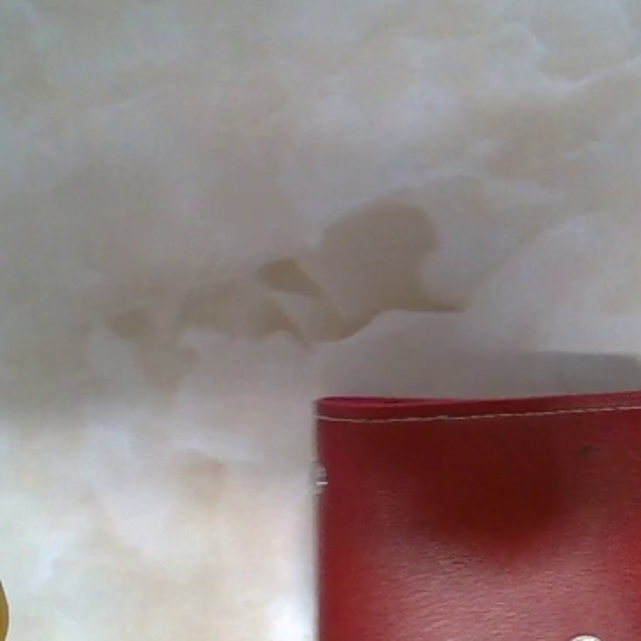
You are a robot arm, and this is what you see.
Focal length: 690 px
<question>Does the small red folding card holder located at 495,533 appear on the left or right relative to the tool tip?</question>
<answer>Right</answer>
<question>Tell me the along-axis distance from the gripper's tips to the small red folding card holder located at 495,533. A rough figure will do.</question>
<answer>4cm</answer>
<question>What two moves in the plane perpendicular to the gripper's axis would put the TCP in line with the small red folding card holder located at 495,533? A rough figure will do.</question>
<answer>Right by 3cm, down by 2cm</answer>
